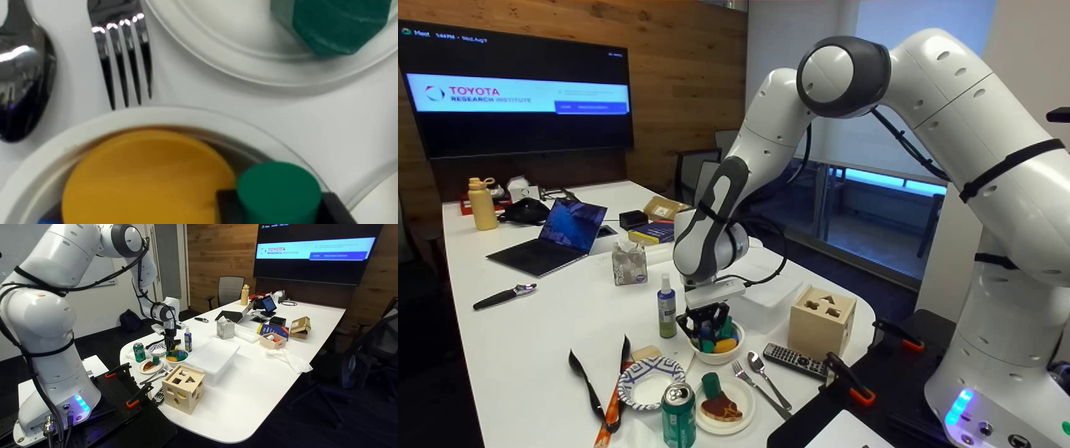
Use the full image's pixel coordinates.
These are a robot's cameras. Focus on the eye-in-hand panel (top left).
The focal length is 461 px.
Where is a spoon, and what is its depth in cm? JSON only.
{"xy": [19, 74], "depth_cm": 20.4}
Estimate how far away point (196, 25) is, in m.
0.207
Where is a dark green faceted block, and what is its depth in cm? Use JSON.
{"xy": [339, 2], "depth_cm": 16.8}
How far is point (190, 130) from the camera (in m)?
0.174
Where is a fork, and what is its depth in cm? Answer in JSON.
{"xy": [118, 25], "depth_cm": 21.5}
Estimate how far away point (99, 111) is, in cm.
22.6
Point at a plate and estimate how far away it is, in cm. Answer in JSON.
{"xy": [206, 25], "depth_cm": 21.1}
